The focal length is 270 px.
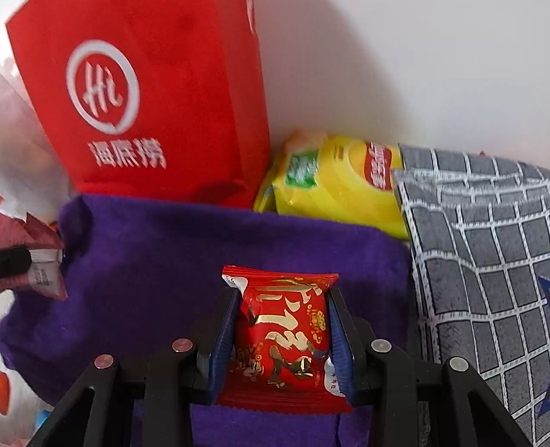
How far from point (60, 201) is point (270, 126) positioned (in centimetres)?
29.1

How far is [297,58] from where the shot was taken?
0.774 feet

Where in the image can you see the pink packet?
(6, 234)

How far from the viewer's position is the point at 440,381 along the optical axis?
60 millimetres

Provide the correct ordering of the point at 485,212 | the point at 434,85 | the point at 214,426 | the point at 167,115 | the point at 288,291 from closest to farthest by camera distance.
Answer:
the point at 288,291 → the point at 214,426 → the point at 167,115 → the point at 485,212 → the point at 434,85

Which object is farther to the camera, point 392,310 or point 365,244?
point 365,244

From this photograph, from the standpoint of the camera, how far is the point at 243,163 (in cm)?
20.1

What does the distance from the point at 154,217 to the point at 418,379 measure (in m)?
0.25

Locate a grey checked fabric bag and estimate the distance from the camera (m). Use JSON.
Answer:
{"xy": [500, 271], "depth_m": 0.168}

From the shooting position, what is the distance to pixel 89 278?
220 mm

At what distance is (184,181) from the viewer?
0.21 m

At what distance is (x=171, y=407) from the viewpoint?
2.00 inches

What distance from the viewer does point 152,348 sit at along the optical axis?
0.18 meters

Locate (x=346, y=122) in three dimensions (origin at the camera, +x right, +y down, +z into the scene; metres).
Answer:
(0.080, -0.115, 0.280)

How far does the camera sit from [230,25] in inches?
5.12

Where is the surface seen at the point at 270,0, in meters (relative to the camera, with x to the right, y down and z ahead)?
(-0.007, -0.217, 0.192)

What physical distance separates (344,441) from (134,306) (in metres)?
0.19

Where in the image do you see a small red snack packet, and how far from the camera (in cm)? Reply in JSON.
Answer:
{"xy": [283, 335], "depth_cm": 9.4}

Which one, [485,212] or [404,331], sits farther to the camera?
[485,212]

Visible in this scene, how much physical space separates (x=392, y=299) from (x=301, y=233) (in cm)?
8.8

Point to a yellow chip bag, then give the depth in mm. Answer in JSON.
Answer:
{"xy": [336, 184], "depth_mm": 228}
